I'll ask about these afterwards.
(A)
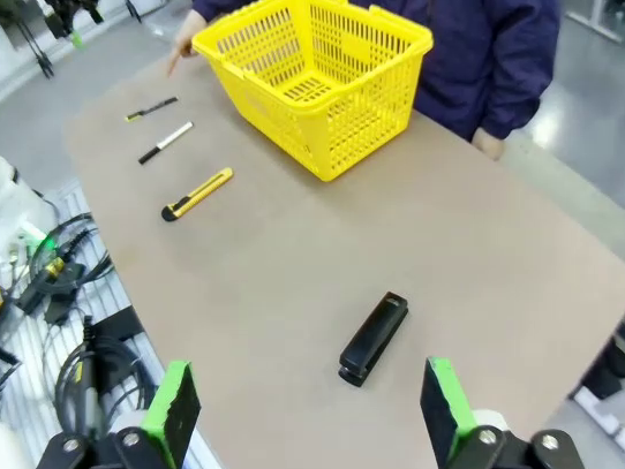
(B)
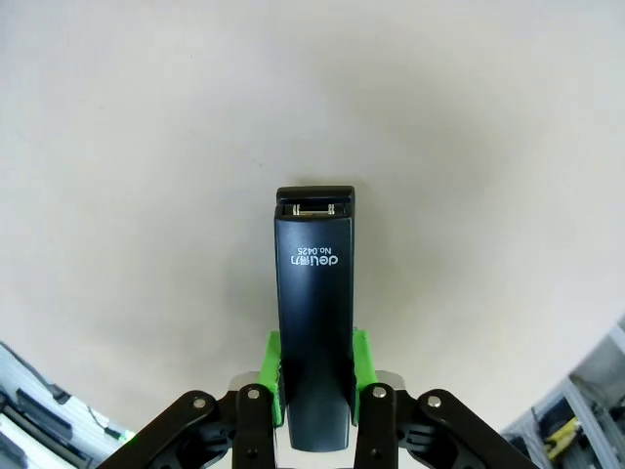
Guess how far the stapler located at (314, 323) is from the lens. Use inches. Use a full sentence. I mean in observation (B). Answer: The stapler located at (314, 323) appears at a camera distance of 4.8 inches.
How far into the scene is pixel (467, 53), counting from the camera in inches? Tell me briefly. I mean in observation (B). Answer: The image puts pixel (467, 53) at a depth of 5.4 inches.
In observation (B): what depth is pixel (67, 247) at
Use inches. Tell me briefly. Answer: Measured from the camera, pixel (67, 247) is 7.7 inches away.
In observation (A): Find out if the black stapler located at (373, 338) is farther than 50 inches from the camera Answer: no
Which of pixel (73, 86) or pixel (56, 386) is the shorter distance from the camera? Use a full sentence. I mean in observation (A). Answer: Pixel (73, 86) and pixel (56, 386) differ in depth, and the closer of them is pixel (56, 386).
